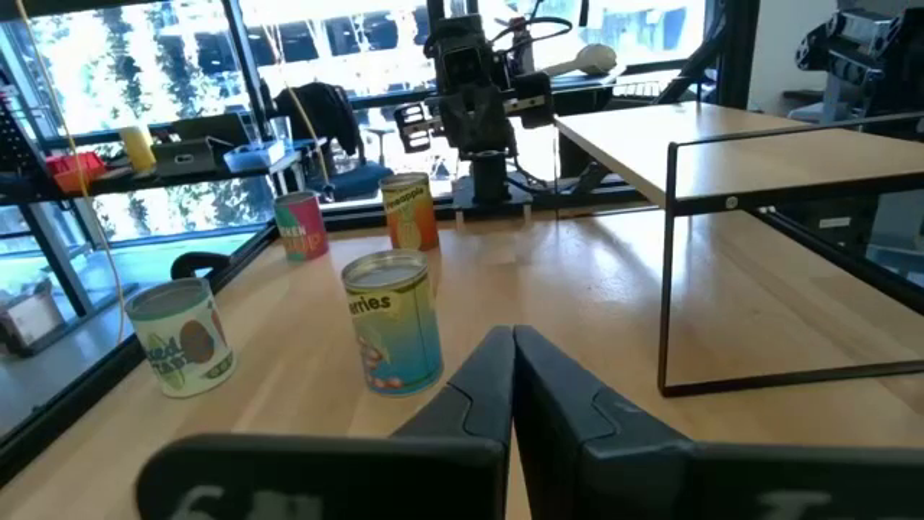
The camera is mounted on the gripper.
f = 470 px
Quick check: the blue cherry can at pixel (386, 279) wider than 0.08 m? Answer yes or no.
no
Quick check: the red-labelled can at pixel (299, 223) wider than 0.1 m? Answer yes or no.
no
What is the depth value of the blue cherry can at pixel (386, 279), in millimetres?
344 mm
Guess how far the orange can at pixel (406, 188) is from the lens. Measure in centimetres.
61.0 cm
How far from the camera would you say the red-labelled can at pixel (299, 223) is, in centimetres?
65.6 cm
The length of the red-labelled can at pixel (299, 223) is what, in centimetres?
9.4 cm
